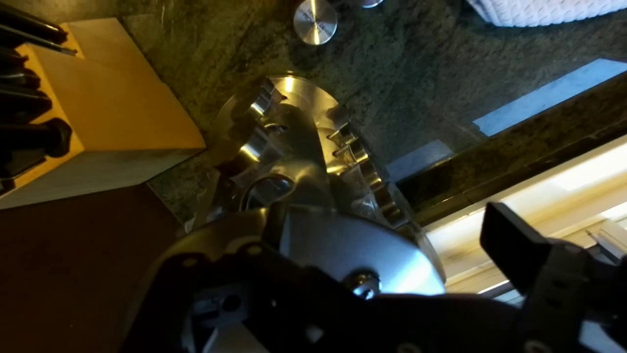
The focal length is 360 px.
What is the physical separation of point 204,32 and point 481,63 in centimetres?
35.7

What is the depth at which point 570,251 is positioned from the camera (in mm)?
116

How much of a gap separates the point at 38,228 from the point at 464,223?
49.0cm

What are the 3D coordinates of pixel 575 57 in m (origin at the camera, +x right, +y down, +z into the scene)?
(0.350, -0.162, 0.485)

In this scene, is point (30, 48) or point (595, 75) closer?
point (30, 48)

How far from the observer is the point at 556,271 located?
99mm

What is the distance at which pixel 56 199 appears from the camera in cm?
36.3

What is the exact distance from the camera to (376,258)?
0.582 ft

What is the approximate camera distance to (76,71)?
0.983ft

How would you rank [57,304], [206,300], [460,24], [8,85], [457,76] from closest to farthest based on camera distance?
[206,300]
[8,85]
[57,304]
[460,24]
[457,76]

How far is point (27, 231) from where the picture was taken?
12.74 inches

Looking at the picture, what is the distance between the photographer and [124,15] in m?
0.42

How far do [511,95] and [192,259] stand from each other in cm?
51.9

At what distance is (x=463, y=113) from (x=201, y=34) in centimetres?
36.2

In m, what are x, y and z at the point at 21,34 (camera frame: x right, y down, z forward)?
(-0.220, -0.108, 0.270)

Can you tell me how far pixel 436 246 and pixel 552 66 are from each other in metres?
0.29

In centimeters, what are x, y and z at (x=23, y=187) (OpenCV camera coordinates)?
(-22.7, 0.7, 28.0)

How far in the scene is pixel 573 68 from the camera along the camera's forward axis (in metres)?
0.49

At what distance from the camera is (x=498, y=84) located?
49.3cm

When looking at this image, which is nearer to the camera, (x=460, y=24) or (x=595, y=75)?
(x=460, y=24)

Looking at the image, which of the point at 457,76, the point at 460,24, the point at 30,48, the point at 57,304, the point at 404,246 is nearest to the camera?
the point at 404,246

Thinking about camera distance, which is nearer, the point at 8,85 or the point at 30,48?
the point at 8,85

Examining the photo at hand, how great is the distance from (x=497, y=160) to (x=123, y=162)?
50.1 cm
